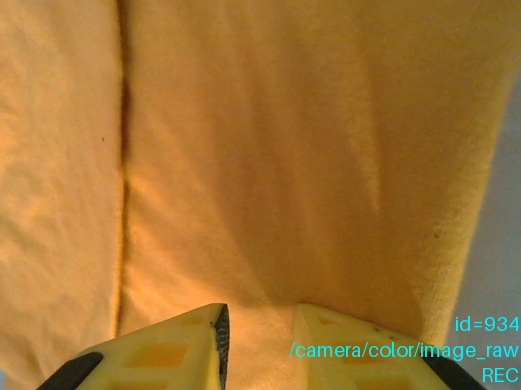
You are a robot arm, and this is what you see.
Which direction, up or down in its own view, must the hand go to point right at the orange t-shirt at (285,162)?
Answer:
up
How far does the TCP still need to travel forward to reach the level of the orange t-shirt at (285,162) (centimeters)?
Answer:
about 0.5 cm
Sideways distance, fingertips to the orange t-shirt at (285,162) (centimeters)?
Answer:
0.5 cm to the right
